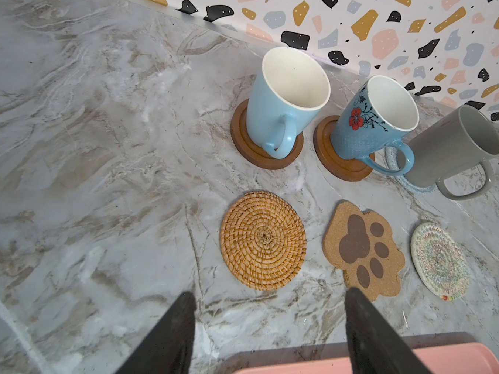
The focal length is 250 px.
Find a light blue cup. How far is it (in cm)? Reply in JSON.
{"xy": [291, 85], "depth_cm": 31.1}
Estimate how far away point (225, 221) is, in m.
0.284
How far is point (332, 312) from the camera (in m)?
0.290
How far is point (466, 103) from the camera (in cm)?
62.8
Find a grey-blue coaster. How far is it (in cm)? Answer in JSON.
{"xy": [407, 184], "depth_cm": 42.0}
